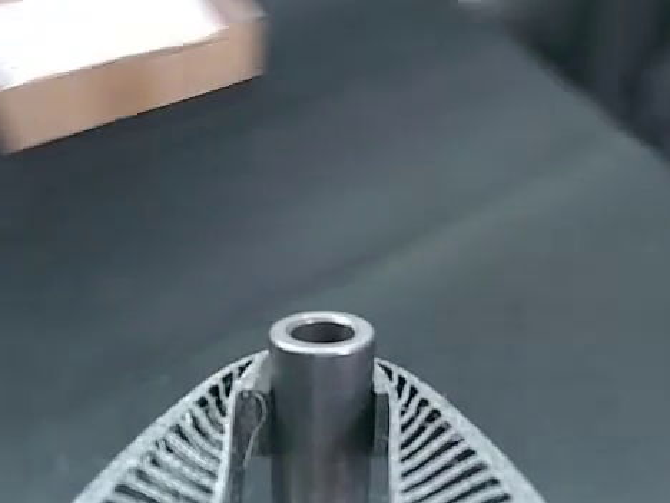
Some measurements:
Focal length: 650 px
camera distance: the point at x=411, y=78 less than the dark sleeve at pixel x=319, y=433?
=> no
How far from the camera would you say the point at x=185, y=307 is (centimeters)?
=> 39.6
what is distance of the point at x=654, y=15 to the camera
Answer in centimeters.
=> 68.9
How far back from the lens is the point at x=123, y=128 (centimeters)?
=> 47.5
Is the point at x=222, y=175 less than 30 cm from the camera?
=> no
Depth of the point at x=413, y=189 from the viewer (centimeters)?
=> 47.2
